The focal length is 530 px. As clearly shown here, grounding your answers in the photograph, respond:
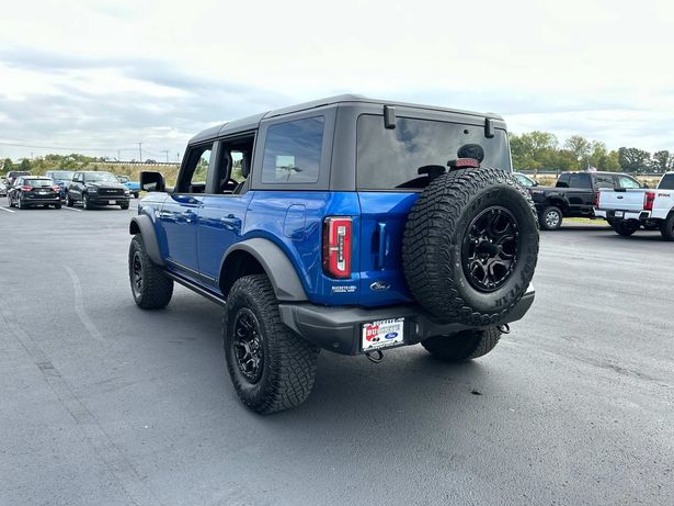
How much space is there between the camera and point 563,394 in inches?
156

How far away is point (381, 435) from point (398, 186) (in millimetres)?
1550

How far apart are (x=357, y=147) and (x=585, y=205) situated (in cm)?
1632

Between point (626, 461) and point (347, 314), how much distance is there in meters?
1.78

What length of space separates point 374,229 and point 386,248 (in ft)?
0.45

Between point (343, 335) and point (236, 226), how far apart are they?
139 cm

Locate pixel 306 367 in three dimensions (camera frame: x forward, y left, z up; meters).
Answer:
(3.37, 0.19, -0.72)

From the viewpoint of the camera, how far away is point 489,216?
3143 millimetres

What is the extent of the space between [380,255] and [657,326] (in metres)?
4.30

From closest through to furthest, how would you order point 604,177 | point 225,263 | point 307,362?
point 307,362 → point 225,263 → point 604,177

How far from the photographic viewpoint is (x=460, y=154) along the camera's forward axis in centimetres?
370

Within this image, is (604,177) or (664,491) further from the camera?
(604,177)

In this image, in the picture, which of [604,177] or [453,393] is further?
[604,177]

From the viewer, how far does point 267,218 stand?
3.54 m

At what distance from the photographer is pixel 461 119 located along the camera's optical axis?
3769 millimetres

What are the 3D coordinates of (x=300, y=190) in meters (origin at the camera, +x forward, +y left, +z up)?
(3.36, 0.23, 0.39)

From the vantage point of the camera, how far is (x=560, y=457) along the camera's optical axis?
3067mm

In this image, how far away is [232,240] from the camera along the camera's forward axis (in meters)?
4.02

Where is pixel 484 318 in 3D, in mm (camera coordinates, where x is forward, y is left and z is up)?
(3179, -880, -391)

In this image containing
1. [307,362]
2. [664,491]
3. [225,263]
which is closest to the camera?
[664,491]

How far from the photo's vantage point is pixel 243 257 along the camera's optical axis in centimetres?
391

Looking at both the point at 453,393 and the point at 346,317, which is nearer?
the point at 346,317

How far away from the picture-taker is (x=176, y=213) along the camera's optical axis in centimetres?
514
